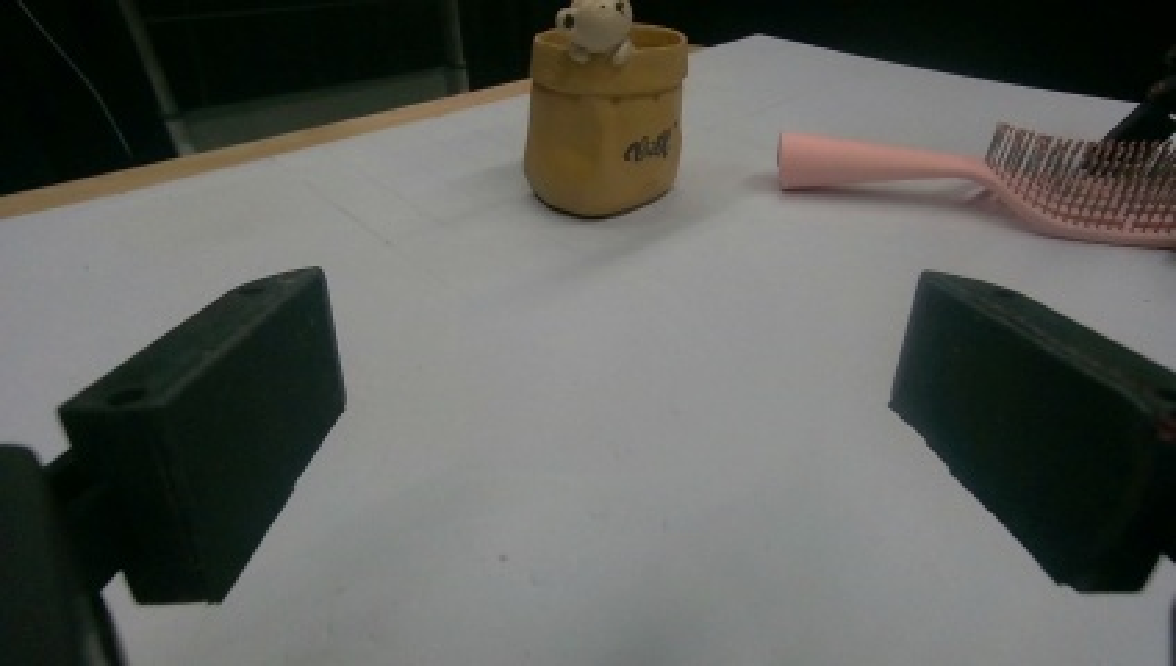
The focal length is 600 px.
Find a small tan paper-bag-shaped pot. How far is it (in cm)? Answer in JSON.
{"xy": [606, 106], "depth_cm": 26.9}
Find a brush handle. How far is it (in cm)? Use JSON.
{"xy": [819, 159], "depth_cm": 31.8}
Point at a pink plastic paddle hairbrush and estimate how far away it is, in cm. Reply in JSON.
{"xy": [1088, 190], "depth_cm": 29.6}
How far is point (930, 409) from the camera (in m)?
0.083
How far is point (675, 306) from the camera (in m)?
0.241
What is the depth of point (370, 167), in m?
0.356
